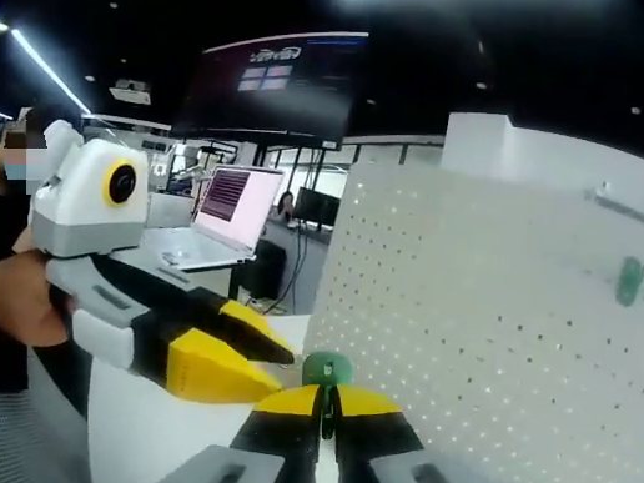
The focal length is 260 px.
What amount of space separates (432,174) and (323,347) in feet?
1.054

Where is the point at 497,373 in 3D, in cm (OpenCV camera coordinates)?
(18.3, 13.3, 20.4)

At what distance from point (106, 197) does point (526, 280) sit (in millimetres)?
335

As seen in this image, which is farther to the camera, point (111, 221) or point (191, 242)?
point (191, 242)

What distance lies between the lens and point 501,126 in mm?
2122

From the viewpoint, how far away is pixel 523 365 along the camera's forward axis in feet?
0.604

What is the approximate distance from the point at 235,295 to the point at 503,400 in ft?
2.661

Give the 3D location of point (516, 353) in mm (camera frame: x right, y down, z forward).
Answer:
(196, 108, 194)

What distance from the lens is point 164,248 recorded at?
57.0 centimetres

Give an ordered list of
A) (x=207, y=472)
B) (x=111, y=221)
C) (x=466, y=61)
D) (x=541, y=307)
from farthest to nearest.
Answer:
(x=466, y=61), (x=541, y=307), (x=111, y=221), (x=207, y=472)

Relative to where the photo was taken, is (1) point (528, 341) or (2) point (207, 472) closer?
(2) point (207, 472)

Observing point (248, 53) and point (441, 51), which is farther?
point (441, 51)

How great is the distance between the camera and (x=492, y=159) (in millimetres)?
2203

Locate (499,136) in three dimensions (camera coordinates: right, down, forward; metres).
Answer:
(1.831, -1.128, 2.135)

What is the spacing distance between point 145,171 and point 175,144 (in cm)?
622.1

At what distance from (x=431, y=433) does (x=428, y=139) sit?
381.5cm

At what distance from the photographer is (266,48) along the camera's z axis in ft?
2.013

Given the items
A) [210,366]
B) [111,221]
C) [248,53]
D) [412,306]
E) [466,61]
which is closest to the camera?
[210,366]

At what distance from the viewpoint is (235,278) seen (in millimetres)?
829

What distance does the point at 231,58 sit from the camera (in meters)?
0.657

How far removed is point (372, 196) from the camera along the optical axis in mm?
383

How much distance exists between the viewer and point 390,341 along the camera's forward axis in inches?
12.71
